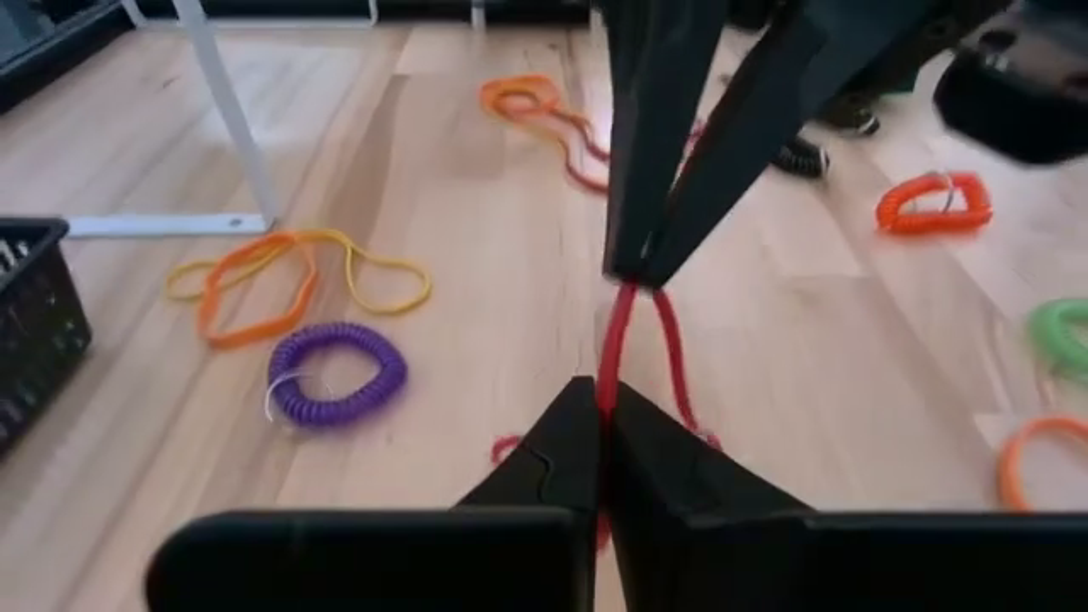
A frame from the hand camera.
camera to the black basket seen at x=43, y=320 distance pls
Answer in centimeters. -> 19.6 centimeters
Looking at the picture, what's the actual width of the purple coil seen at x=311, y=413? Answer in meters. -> 0.052 meters
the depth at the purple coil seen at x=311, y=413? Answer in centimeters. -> 20.0 centimeters
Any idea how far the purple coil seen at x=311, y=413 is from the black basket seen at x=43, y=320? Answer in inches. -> 4.0 inches
